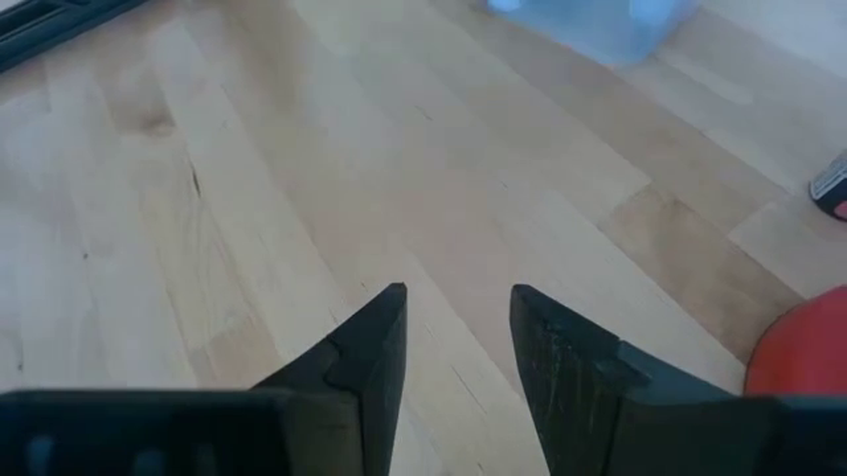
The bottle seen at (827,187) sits 23.1 centimeters from the gripper's fingertips.
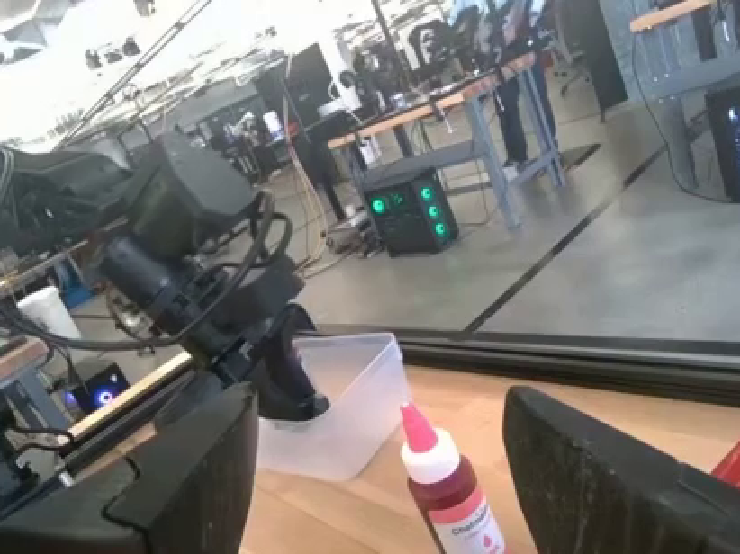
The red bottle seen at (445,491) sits 20.3 centimeters from the gripper's fingertips.
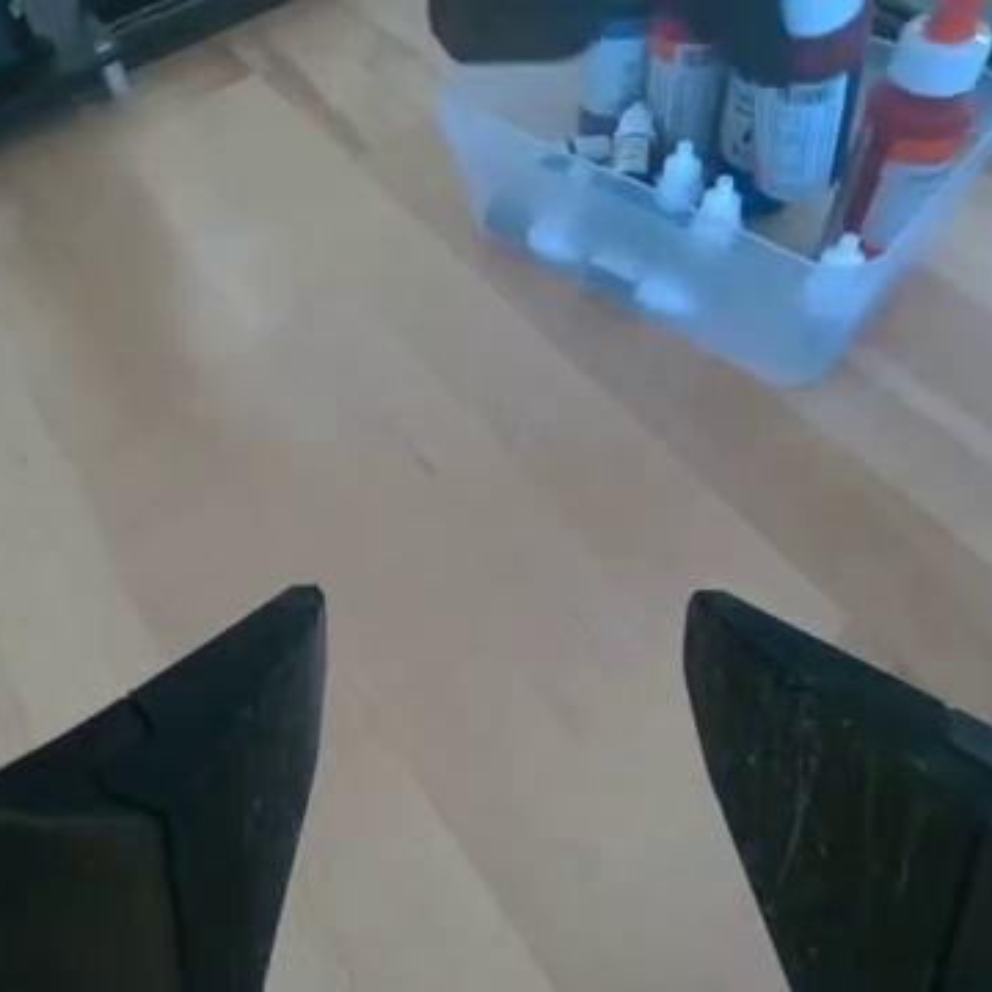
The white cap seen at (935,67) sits 27.9 centimeters from the gripper's fingertips.
